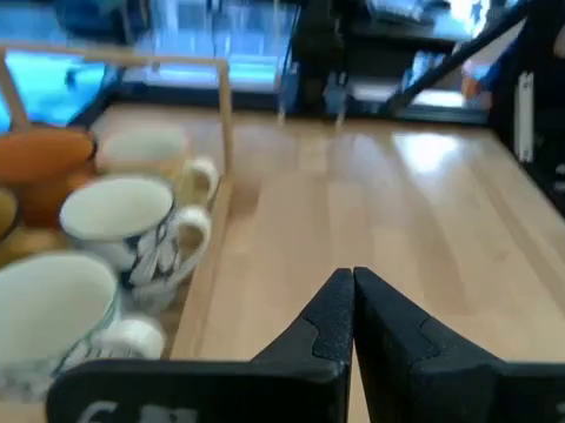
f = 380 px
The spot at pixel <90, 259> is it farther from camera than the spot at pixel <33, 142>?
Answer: Nope.
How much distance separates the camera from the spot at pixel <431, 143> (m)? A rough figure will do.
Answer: About 0.66 m.
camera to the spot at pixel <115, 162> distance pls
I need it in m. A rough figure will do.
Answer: About 0.37 m.
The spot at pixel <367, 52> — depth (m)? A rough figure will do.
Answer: About 1.10 m.
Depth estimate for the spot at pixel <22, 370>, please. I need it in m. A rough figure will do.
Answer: About 0.21 m.
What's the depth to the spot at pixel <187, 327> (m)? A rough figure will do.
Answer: About 0.34 m.
